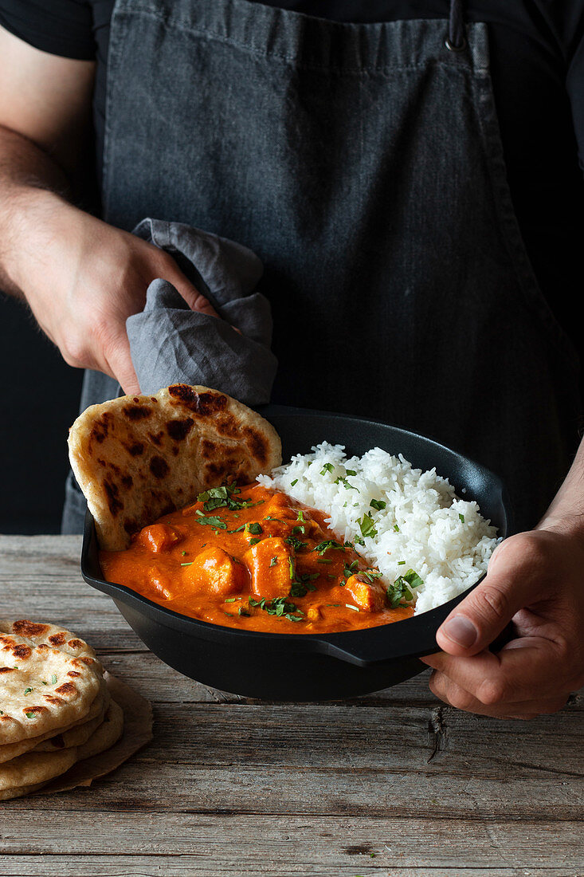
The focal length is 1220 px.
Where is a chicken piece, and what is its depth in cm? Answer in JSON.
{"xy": [271, 568], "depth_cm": 78.0}
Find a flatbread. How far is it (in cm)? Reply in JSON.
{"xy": [163, 454], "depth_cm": 89.9}
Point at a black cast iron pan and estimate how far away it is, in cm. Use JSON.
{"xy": [306, 650], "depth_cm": 69.8}
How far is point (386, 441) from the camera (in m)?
0.923
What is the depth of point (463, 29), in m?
1.081
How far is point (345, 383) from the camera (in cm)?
118.3
